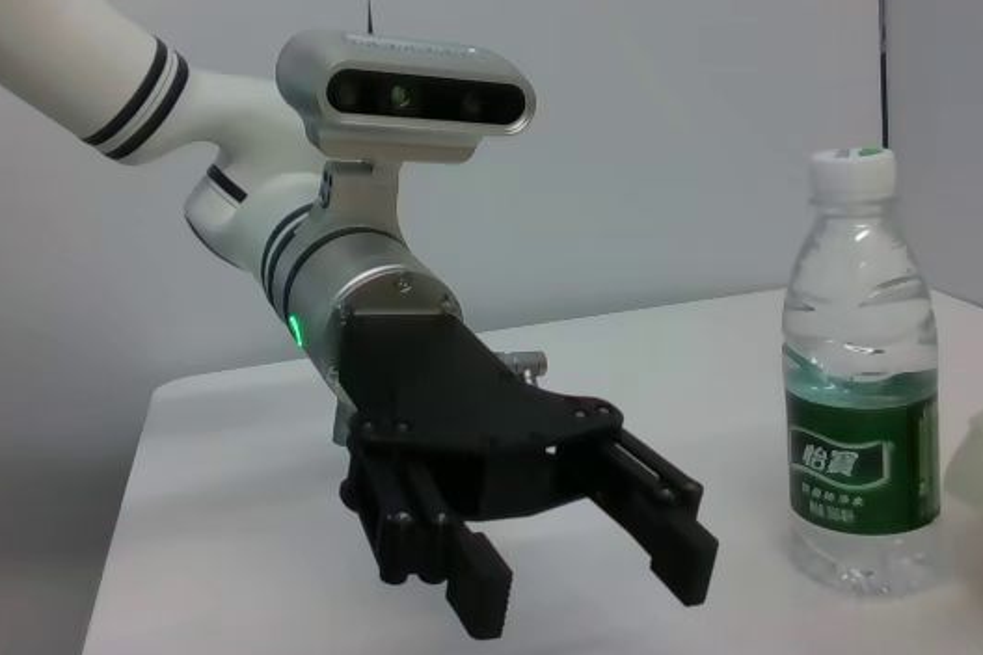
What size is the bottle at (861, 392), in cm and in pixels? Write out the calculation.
Real size: about 18.1 cm
Edges: (858, 149), (864, 594)
Size in the image = sqrt((864 - 858)^2 + (594 - 149)^2) = 445 px
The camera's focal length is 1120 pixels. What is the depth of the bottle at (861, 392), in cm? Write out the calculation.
Depth = focal length * real size / size in the image = 1120 * 18.1 / 445 = 45.6 cm
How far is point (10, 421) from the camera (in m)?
0.849
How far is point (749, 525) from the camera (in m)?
0.531
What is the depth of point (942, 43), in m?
0.828
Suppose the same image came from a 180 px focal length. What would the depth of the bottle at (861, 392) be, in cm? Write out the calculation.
Depth = focal length * real size / size in the image = 180 * 18.1 / 445 = 7.3 cm
